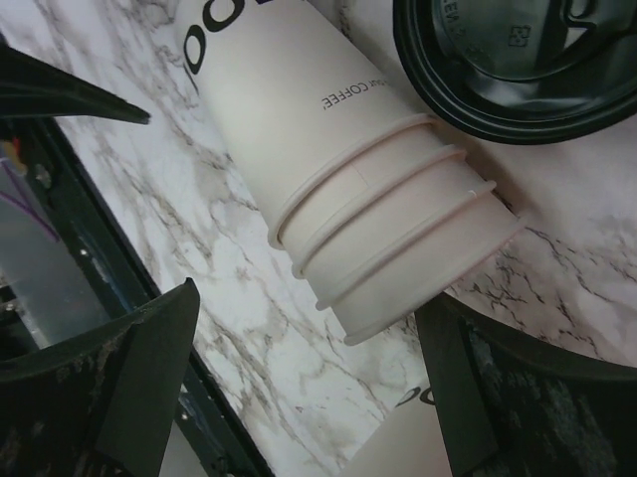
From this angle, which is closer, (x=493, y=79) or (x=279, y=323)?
(x=493, y=79)

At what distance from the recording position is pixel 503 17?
12.5 centimetres

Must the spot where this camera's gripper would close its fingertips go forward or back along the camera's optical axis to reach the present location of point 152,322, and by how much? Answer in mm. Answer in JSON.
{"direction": "back", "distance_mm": 42}

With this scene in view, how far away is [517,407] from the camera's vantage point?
0.231ft

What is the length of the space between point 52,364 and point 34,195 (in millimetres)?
562

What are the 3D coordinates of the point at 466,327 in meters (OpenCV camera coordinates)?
(0.036, 0.022, 0.097)

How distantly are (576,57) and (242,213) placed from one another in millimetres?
223

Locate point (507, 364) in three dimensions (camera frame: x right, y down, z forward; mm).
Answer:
(36, 24, 75)

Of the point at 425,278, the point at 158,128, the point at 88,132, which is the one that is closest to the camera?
the point at 425,278

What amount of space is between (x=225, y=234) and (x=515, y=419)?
268mm

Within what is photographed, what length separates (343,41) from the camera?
158 millimetres

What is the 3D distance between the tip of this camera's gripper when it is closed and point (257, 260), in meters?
0.157

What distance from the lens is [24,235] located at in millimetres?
605

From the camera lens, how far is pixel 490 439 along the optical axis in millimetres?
82

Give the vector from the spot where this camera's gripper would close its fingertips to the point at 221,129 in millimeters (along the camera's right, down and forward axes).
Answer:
(-37, -68, 20)

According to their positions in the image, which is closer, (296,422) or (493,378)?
(493,378)

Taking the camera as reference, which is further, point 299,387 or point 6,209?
point 6,209

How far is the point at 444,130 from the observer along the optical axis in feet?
0.603

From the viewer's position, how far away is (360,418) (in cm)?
29.8

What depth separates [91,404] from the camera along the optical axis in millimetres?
78

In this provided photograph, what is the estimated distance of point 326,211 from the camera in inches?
5.28

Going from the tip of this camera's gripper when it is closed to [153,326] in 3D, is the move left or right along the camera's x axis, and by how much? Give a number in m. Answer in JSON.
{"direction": "left", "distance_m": 0.040}

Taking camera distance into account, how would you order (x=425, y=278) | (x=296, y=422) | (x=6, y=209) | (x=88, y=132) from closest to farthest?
(x=425, y=278) < (x=296, y=422) < (x=88, y=132) < (x=6, y=209)

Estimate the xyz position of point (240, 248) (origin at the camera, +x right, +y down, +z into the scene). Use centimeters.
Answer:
(-6.3, 0.7, 30.7)

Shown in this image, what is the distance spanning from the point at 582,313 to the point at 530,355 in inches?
5.01

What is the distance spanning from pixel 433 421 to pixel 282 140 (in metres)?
0.156

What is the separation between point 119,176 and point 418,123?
330mm
